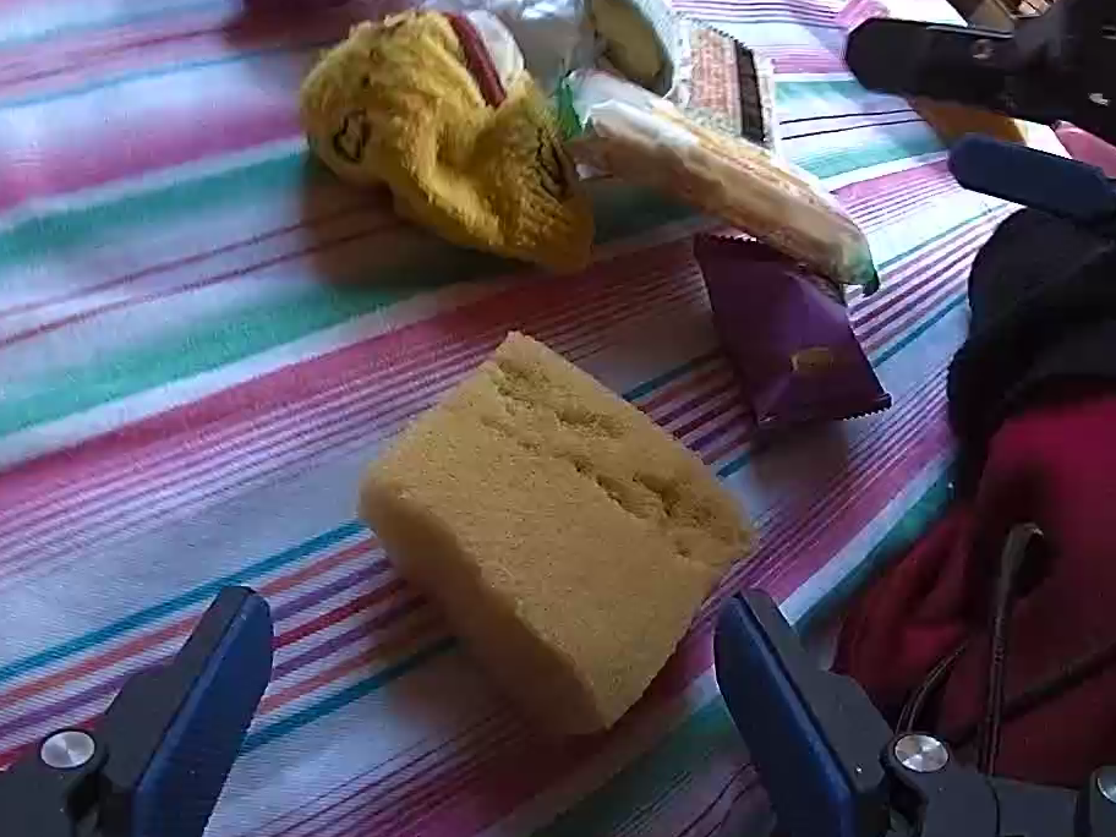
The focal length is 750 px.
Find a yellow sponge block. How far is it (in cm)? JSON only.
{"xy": [532, 503], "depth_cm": 13.8}
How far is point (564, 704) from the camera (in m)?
0.129
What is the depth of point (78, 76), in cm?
18.6
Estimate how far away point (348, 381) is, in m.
0.173
